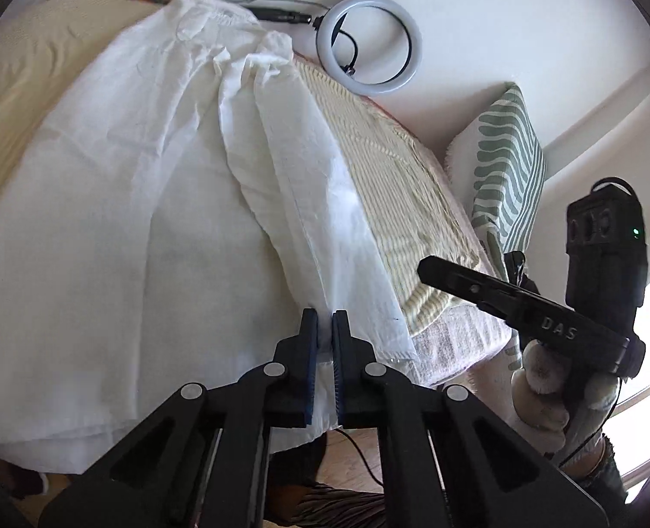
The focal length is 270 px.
What depth would a depth sensor at the camera report for pixel [348, 457]?
[A] 57 cm [B] 22 cm [C] 35 cm
Answer: A
Estimate the distance from the camera to pixel [199, 69].
[A] 17 cm [B] 35 cm
Answer: A
What distance separates pixel [468, 190] from pixel [116, 189]?
[A] 79 cm [B] 49 cm [C] 207 cm [D] 128 cm
Answer: A
